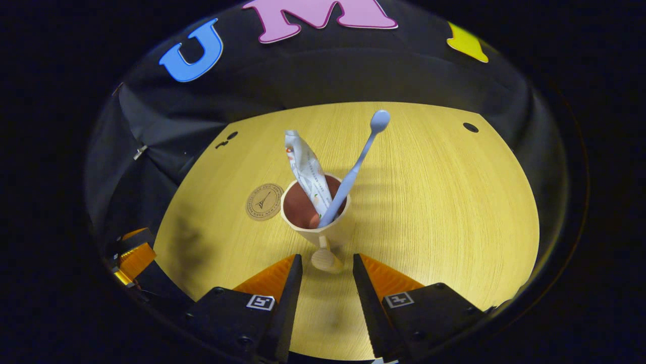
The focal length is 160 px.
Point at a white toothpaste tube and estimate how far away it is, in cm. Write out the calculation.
Pixel: (306, 178)
Edges: (295, 177), (320, 165)
Size in the image = √((320 - 295)² + (177 - 165)²) = 28 px
Real size ≈ 2.8 cm
Depth = focal length × real size / size in the image = 160 × 2.8 / 28 = 16.0 cm
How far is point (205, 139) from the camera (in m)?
0.658
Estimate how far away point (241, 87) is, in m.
0.419
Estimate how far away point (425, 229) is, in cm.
19.3
